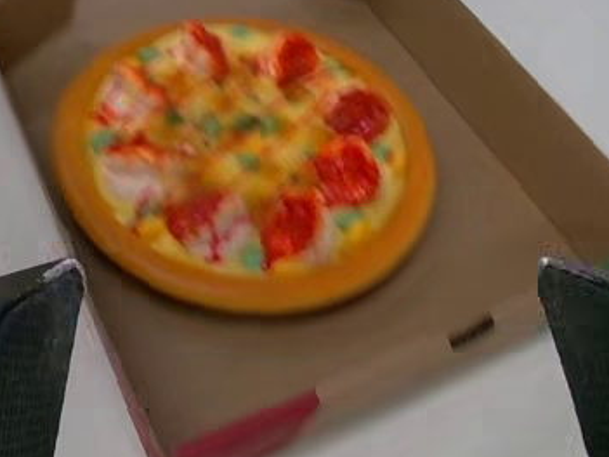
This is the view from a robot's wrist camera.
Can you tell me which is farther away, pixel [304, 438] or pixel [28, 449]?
pixel [304, 438]
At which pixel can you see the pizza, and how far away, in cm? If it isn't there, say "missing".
[245, 162], 28.8cm
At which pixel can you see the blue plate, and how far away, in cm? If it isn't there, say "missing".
missing
